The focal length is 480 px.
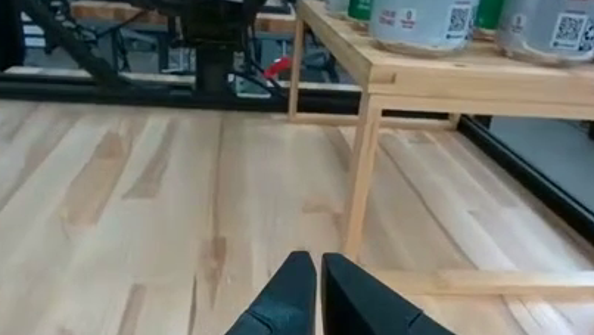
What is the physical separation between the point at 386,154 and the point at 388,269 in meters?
0.252

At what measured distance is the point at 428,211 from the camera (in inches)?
18.78

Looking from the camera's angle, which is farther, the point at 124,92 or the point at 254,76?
the point at 254,76

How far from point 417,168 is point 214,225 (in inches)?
10.68

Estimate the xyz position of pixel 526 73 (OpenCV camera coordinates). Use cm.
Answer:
(13.7, -5.6, 29.2)

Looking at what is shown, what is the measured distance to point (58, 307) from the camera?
0.998 feet

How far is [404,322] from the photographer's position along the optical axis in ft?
0.233

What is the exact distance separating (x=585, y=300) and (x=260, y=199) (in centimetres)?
28.5

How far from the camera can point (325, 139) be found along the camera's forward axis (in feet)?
2.090

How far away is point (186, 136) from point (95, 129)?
4.55 inches

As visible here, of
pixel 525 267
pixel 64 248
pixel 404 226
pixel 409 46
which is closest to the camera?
pixel 409 46

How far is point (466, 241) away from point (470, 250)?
0.014 m

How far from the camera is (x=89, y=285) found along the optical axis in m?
0.327

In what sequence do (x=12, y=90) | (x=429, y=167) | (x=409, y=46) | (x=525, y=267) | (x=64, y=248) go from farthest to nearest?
(x=12, y=90)
(x=429, y=167)
(x=525, y=267)
(x=64, y=248)
(x=409, y=46)

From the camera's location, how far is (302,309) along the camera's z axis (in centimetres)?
7.6

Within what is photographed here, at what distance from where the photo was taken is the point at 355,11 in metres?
0.389

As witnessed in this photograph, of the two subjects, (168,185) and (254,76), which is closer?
(168,185)

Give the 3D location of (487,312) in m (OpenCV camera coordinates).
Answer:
(0.137, 0.104, 0.343)

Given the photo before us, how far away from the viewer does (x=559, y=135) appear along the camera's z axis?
3.465m

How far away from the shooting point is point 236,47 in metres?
0.678

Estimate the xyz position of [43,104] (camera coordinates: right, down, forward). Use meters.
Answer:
(-0.359, -0.090, 0.671)

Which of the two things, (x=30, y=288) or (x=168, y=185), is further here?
(x=168, y=185)

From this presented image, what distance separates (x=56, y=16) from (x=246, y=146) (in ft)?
1.046
